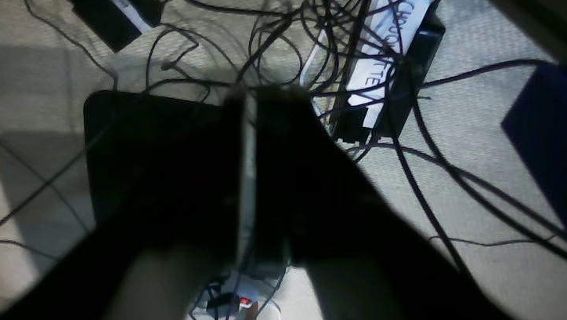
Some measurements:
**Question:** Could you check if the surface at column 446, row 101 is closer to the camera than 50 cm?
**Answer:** No.

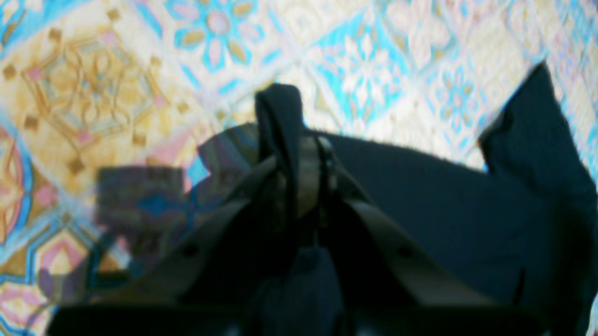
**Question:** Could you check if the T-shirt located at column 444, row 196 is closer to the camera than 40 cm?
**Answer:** Yes.

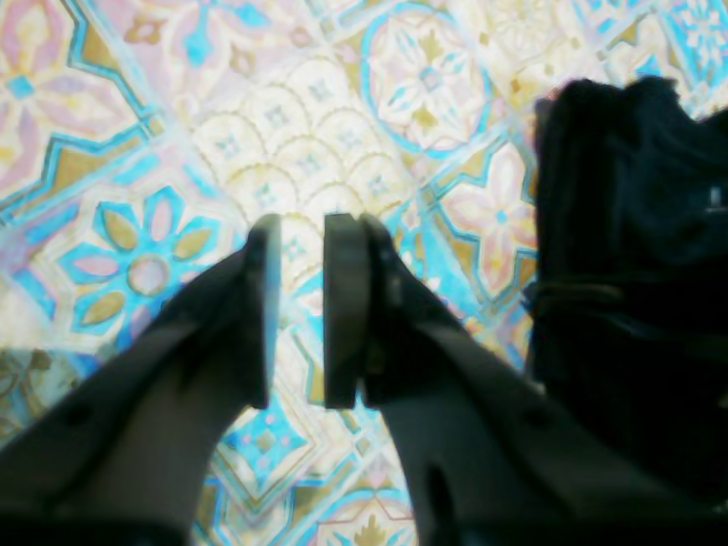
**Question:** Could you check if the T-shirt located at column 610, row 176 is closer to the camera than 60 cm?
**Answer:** Yes.

